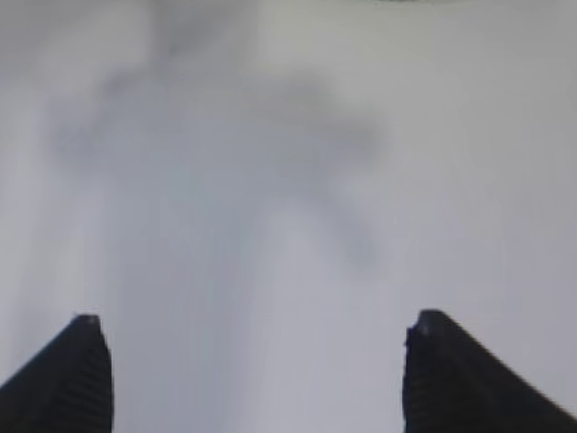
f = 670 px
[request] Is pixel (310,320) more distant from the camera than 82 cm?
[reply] no
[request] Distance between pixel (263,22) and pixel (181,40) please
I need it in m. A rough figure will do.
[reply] Straight line: 0.05 m.
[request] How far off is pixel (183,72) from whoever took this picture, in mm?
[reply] Around 360 mm.
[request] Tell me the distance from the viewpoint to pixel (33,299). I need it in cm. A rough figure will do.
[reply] That's 34 cm.
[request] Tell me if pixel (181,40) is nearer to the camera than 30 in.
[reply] yes
